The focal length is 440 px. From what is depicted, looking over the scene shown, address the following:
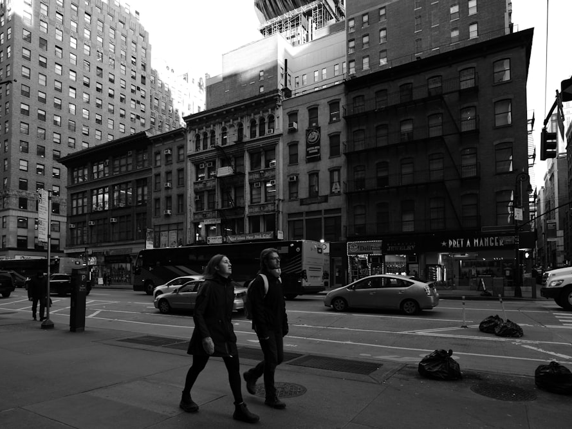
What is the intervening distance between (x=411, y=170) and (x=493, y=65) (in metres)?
9.48

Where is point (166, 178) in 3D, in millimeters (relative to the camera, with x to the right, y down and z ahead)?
(-13214, -3998, 48921)

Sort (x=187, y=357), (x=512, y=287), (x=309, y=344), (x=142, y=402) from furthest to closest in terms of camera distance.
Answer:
1. (x=512, y=287)
2. (x=309, y=344)
3. (x=187, y=357)
4. (x=142, y=402)

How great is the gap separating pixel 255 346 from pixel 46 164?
72752mm

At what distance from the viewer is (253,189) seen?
42.7m

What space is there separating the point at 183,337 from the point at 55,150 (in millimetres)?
71748

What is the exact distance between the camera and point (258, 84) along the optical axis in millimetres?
68370

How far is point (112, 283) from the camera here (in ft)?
170

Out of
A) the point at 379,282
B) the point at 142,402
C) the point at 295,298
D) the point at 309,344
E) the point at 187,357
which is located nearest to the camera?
the point at 142,402

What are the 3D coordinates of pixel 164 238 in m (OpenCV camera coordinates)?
(-13.33, 2.61, 48.29)

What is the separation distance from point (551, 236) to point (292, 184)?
31335 millimetres

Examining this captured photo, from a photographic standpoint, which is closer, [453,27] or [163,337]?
[163,337]

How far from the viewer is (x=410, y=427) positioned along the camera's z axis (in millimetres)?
4760

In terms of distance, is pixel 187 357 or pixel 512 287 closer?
pixel 187 357

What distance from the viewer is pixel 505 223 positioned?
31.4 metres

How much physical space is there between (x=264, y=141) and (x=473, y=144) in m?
18.4

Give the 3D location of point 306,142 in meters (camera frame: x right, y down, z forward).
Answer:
(1.84, -6.48, 39.88)

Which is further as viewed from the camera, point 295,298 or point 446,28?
point 446,28

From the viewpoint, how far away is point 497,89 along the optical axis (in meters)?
32.6

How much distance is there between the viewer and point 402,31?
5559 centimetres

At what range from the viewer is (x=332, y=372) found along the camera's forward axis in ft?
23.8

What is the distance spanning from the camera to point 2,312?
19.2 meters

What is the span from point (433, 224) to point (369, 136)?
901 cm
